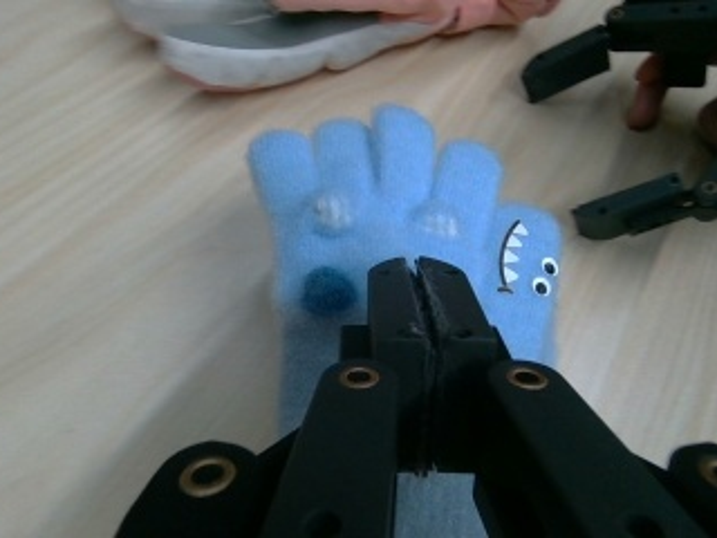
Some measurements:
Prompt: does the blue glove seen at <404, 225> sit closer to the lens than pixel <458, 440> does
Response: no

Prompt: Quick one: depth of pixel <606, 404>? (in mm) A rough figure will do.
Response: 175

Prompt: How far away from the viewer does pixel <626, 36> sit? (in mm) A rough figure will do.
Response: 213

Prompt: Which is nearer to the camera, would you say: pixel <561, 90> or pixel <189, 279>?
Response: pixel <189, 279>

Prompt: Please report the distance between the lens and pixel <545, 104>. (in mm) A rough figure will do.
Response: 247

